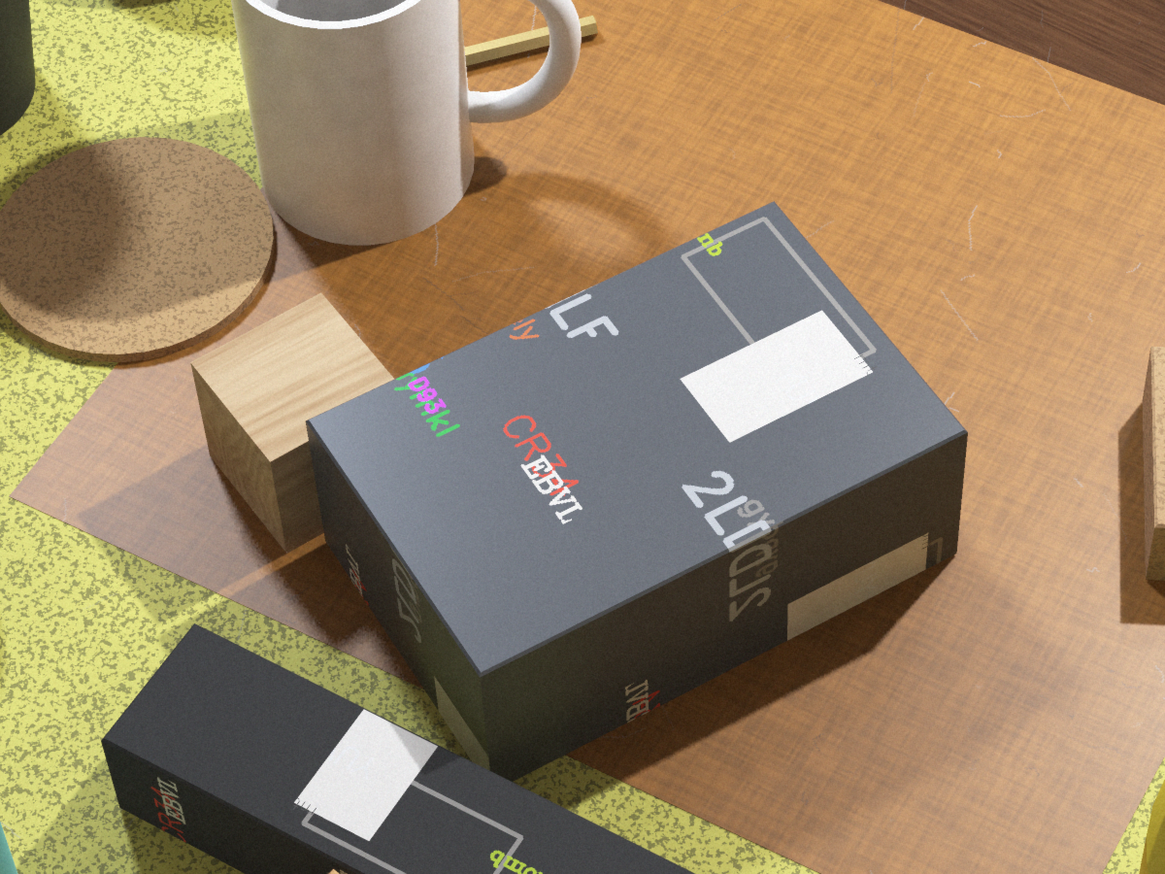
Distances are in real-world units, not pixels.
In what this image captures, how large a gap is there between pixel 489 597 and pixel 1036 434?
0.197 m

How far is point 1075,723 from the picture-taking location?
3.074 feet

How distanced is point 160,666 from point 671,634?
5.58 inches

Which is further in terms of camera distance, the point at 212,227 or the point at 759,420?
the point at 212,227

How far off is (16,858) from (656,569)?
19.7 cm

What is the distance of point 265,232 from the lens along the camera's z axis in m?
1.055

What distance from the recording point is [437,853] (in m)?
0.877

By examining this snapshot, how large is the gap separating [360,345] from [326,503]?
49 millimetres

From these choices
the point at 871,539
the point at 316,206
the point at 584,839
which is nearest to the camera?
the point at 584,839

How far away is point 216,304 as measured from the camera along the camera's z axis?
1037mm

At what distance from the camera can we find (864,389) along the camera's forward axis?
936 millimetres

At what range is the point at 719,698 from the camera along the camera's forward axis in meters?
0.946

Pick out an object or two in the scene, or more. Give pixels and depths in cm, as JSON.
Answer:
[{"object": "coaster", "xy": [133, 249], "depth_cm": 105.3}]

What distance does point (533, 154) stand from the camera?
1.077 m

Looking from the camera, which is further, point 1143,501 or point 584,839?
point 1143,501

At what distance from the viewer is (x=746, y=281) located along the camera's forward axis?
96.2cm

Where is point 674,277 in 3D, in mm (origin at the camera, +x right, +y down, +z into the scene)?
(27, -47, 964)

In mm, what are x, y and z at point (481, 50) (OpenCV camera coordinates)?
(-34, -128, 1097)
